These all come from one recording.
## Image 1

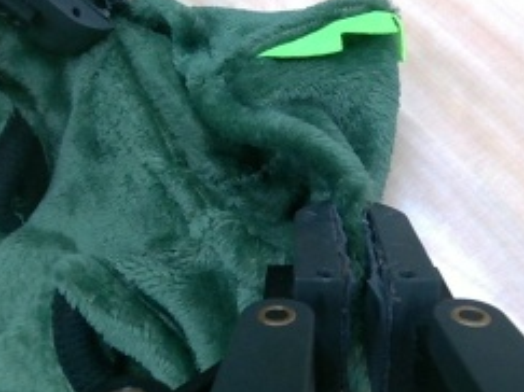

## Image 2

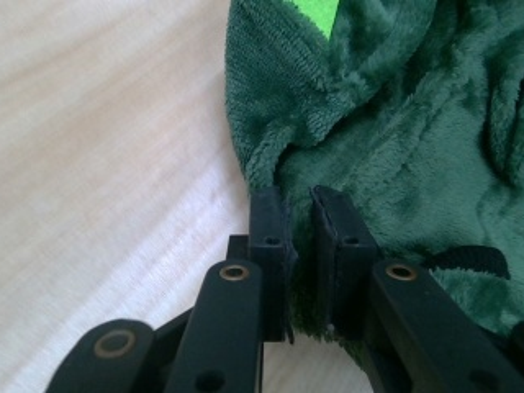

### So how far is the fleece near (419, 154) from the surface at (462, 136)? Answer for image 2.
0.9in

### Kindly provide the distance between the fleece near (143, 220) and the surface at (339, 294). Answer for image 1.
2.4in

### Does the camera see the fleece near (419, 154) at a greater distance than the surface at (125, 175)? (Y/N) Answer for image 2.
N

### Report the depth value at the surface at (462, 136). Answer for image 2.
4.7in

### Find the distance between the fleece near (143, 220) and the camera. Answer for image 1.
4.8in

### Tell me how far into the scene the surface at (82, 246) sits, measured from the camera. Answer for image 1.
5.1in

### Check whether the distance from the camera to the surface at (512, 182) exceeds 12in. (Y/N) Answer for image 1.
N

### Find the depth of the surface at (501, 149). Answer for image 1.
6.2in

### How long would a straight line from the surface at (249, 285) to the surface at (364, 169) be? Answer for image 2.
2.0in

